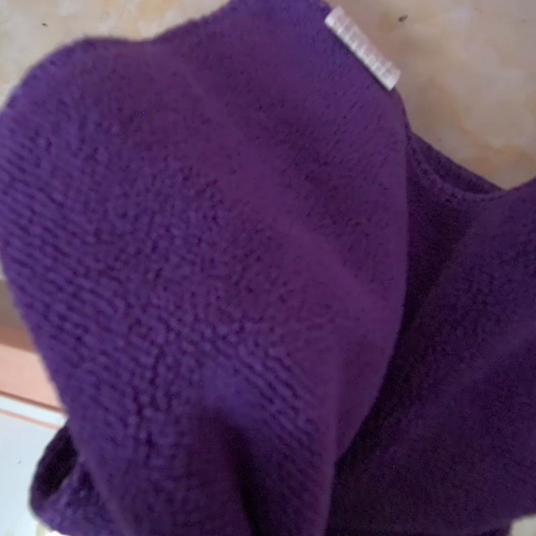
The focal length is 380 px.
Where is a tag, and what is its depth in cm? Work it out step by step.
Position in the image: (383, 70)
Edges: (330, 12), (396, 82)
Span in pixels = sqrt((396 - 330)^2 + (82 - 12)^2) = 96 px
Real span ≈ 2.6 cm
Depth = focal length * real span / span in pixels = 380 * 2.6 / 96 = 10.3 cm
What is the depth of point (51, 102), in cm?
5.8
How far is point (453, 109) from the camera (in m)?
0.129
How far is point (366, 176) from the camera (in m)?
0.094
